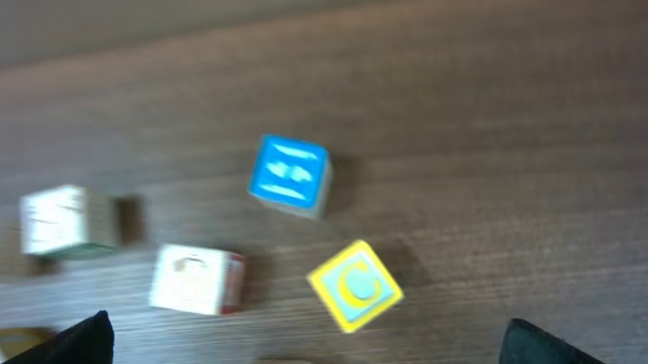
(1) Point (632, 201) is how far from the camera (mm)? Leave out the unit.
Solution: 203
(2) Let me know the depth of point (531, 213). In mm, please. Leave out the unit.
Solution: 206
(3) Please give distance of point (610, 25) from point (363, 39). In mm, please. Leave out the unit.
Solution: 135
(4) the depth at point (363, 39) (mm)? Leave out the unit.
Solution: 241
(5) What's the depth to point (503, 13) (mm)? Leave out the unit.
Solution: 237
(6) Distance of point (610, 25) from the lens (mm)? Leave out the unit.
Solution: 229
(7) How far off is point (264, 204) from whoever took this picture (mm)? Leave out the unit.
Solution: 220
